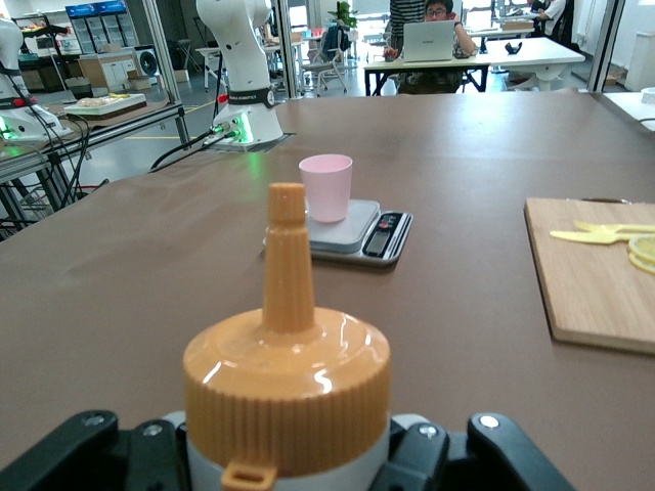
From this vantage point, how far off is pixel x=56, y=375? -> 41.2 cm
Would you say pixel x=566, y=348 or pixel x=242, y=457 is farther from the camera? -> pixel x=566, y=348
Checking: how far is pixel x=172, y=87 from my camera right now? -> 190.2 cm
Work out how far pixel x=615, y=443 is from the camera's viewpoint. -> 30.6 cm
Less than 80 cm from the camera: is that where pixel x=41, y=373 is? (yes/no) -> yes
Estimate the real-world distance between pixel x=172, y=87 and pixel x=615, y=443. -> 209.3 cm
